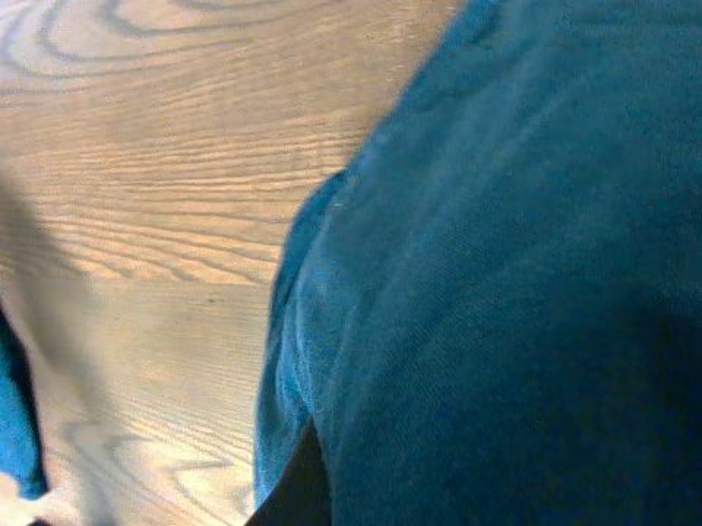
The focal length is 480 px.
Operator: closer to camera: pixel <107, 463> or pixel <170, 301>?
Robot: pixel <170, 301>
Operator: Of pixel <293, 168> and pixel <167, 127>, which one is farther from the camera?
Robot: pixel <167, 127>
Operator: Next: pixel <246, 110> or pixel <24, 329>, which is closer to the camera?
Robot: pixel <246, 110>
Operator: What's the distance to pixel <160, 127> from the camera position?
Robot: approx. 42.4 cm
